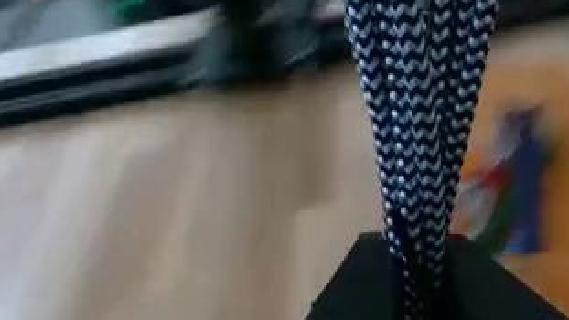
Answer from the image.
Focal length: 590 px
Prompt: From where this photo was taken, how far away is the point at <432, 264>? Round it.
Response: Along the camera's viewing axis, the point at <432, 264> is 3 inches out.

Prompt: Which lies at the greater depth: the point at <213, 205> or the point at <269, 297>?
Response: Of the pair the point at <213, 205> and the point at <269, 297>, the one farther out is the point at <213, 205>.

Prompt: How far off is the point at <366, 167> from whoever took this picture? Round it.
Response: Seen from the camera, the point at <366, 167> lies at a depth of 19 inches.

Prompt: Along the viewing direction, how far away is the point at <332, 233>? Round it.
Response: Looking through the camera, the point at <332, 233> is about 17 inches away.

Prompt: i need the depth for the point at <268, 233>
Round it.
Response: From where the picture was taken, the point at <268, 233> is about 18 inches away.

